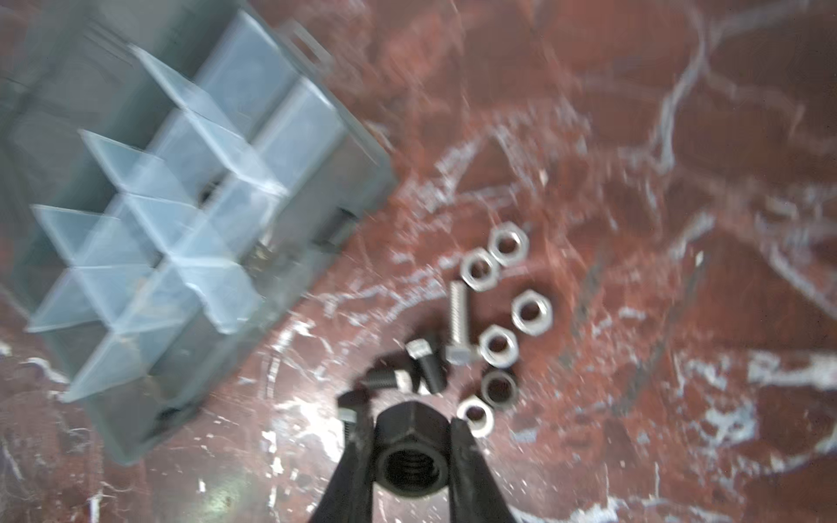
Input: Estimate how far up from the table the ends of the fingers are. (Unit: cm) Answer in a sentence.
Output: To bring its tips level with the table, the hand must descend 12.5cm.
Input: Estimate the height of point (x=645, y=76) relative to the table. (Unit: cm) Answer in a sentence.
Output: Point (x=645, y=76) is 0.0cm above the table.
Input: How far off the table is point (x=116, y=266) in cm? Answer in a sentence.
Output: Relative to the table, the height of point (x=116, y=266) is 3.3cm.
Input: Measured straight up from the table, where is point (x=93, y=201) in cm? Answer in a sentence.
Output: Point (x=93, y=201) is 2.7cm above the table.
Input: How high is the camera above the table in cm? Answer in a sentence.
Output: The lens's height over the table is 21.7cm.
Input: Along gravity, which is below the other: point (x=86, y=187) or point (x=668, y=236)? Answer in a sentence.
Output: The one that's lower is point (x=668, y=236).
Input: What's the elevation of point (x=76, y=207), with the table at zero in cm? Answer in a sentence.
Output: Measured up from the table, point (x=76, y=207) is at 3.5cm.
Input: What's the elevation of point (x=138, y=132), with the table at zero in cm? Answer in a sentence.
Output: Point (x=138, y=132) is 2.8cm above the table.
